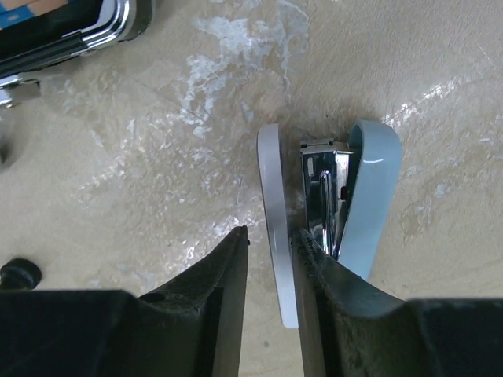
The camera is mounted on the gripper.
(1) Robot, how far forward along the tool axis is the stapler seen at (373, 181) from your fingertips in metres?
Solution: 0.008 m
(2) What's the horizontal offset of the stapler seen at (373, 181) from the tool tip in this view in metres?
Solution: 0.040 m right
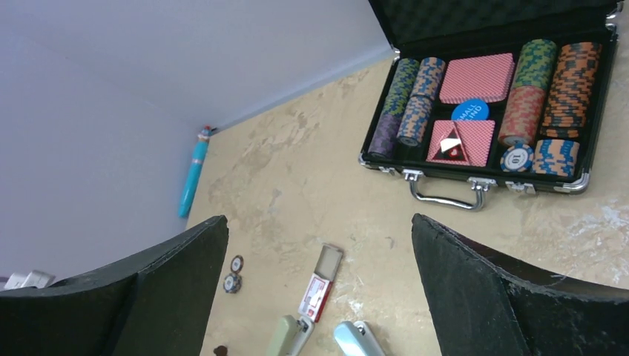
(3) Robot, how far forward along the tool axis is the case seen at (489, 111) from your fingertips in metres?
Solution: 0.291 m
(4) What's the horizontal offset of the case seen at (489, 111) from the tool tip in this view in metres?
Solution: 0.236 m right
